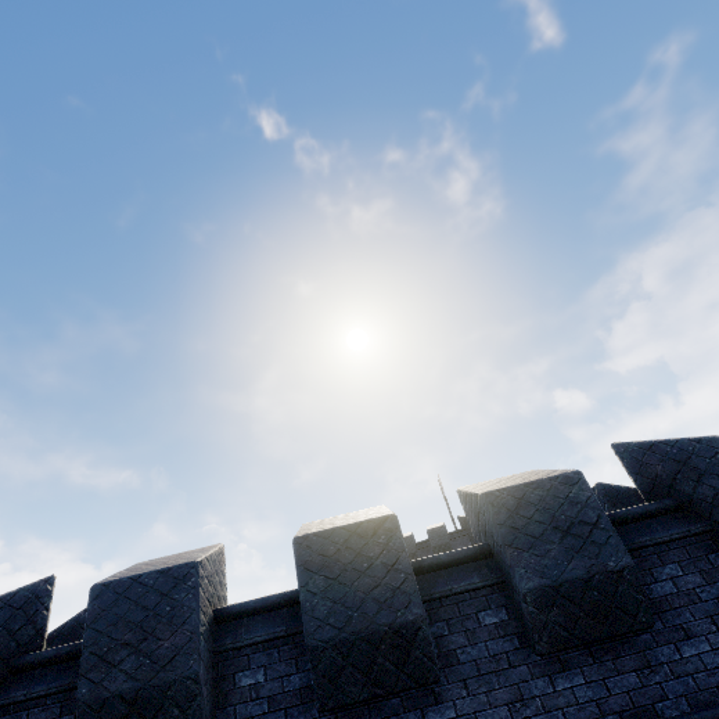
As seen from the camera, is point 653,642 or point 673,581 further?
point 673,581

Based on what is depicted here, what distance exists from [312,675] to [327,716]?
0.55 m

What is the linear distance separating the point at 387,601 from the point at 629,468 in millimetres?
4149

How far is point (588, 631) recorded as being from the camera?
5020 mm

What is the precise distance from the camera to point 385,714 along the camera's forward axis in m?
4.85

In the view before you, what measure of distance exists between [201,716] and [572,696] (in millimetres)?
4039

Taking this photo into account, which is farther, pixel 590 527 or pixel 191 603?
pixel 590 527

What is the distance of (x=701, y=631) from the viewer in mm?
5239

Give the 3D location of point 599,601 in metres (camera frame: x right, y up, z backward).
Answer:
(2.69, -2.77, -5.11)

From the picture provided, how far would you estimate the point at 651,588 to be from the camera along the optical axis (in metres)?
5.52

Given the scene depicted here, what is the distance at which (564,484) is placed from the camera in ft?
19.1

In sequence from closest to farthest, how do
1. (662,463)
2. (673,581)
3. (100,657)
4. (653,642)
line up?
(100,657), (653,642), (673,581), (662,463)

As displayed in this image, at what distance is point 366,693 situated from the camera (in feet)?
15.5

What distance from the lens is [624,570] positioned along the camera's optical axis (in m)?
5.21

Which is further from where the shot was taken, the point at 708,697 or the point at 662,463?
the point at 662,463

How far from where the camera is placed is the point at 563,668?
5060 mm

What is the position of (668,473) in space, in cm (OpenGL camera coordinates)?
(425, -161, -634)

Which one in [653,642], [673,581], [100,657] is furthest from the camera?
[673,581]

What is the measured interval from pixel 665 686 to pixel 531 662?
139cm

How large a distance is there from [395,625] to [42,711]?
4287mm

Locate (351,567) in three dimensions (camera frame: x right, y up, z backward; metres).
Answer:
(-0.12, -2.53, -5.28)

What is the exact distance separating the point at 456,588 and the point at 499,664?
871 millimetres

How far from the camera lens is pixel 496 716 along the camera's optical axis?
4818mm
